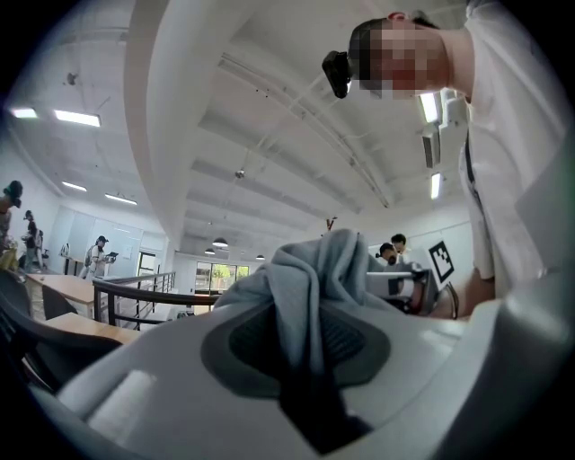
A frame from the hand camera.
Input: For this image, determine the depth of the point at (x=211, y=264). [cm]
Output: 533.0
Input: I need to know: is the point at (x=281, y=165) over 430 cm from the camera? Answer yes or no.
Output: no
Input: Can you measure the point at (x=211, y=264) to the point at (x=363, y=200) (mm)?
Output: 6528
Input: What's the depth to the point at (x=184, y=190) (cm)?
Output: 317.1
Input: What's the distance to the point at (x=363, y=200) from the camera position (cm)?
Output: 427.5
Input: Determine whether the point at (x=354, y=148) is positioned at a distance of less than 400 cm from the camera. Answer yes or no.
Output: yes
